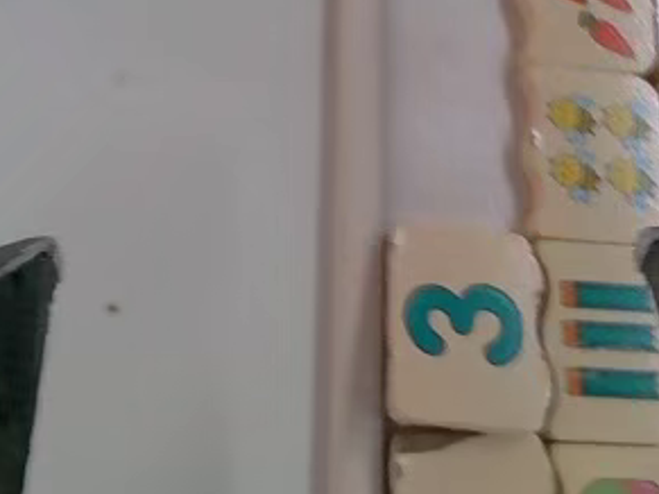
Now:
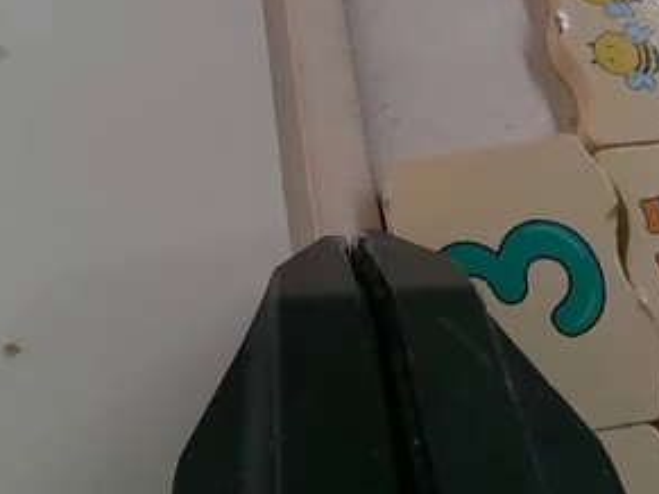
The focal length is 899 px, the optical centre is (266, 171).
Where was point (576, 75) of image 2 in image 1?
[536, 181]
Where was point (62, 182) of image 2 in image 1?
[162, 190]
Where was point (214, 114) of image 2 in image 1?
[277, 158]
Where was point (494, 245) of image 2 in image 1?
[457, 293]
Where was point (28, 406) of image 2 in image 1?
[124, 350]
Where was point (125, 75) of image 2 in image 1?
[216, 115]
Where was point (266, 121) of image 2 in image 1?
[314, 171]
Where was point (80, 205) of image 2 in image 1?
[173, 210]
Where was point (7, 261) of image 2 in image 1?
[118, 243]
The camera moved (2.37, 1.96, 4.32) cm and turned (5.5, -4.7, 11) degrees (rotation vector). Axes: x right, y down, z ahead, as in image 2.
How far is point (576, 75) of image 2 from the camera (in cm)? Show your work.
In image 1: (536, 181)
Lens distortion: small
With the camera's turn undone = (536, 181) rotated by (-5.5, 4.7, -11) degrees = (624, 208)
Parallax in y = 208 − 75 = 133 px
Pixels from centre = 208 − 171 = 37 px
Depth = (focal length × move down − pixels from centre × move ahead) / parallax = (899 × 1.96 − 37 × 4.32) / 133 = (1762.04 − 159.84) / 133 = 1602.2 / 133 = 12.0 cm
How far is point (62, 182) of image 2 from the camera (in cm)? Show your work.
In image 1: (162, 190)
Lens distortion: small
With the camera's turn undone = (162, 190) rotated by (-5.5, 4.7, -11) degrees = (249, 288)
Parallax in x = 249 − 62 = 187 px
Pixels from centre = 249 − 266 = -17 px
Depth = (focal length × move right − pixels from centre × move ahead) / parallax = (899 × 2.37 − (-17) × 4.32) / 187 = (2130.63 − (-73.44)) / 187 = 2204.07 / 187 = 11.8 cm
